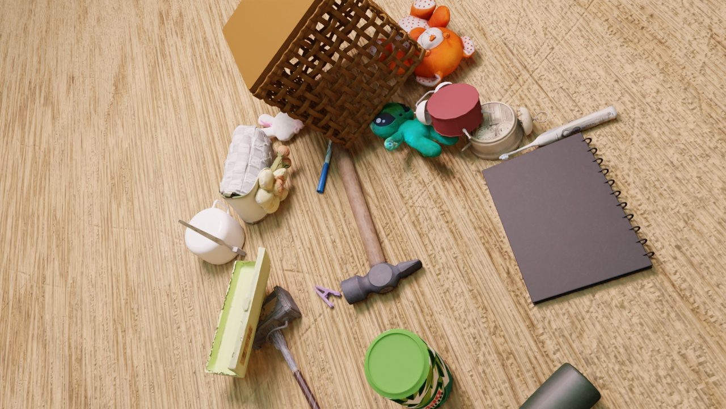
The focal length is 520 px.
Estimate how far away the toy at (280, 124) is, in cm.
104.9
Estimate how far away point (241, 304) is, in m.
0.78
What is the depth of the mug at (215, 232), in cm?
96.7
